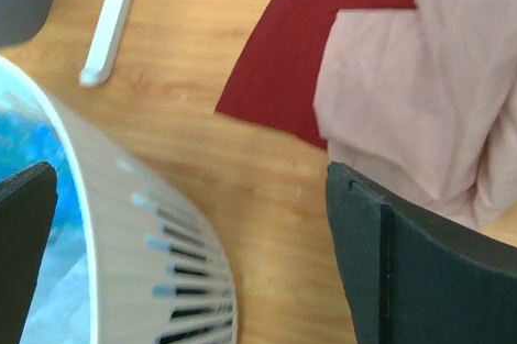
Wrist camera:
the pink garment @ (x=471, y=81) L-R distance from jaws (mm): right: 138
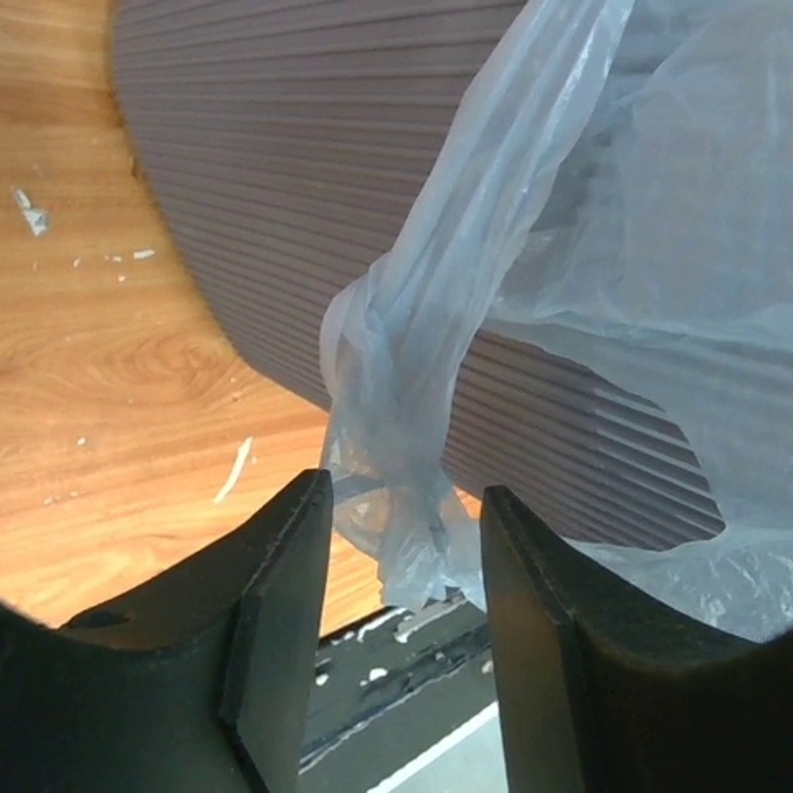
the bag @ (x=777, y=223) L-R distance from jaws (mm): right: 54
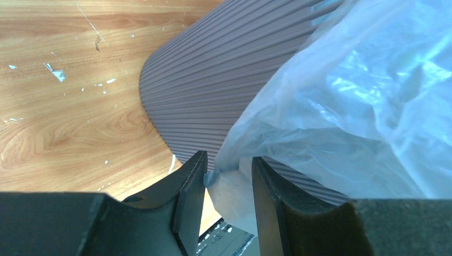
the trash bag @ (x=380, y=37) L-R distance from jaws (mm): right: 54
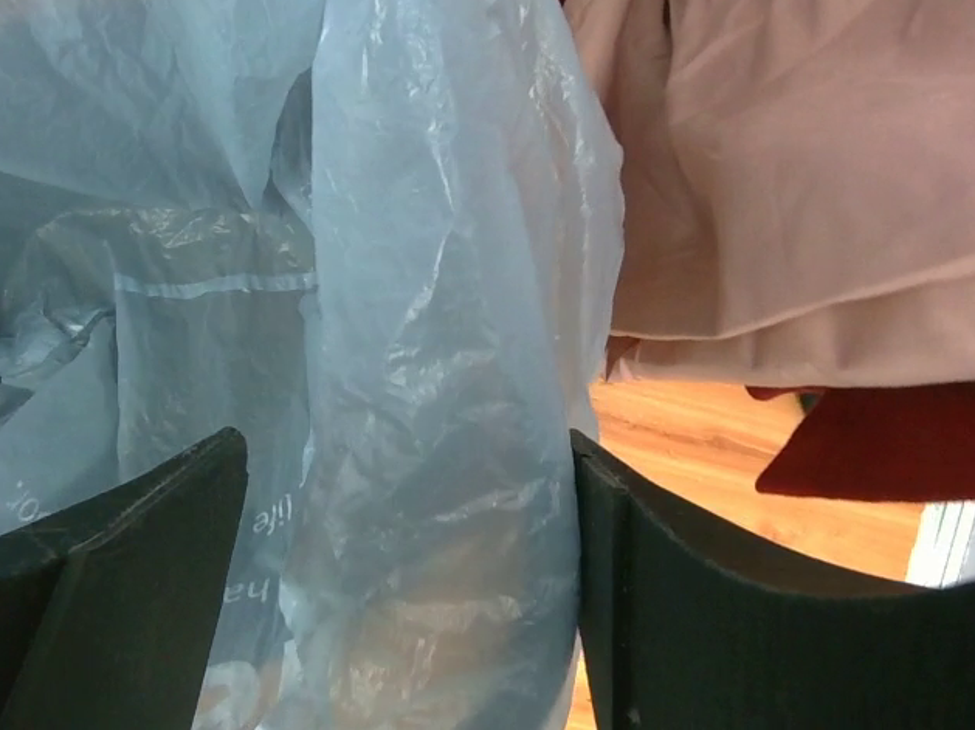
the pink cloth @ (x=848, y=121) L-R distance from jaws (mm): right: 120
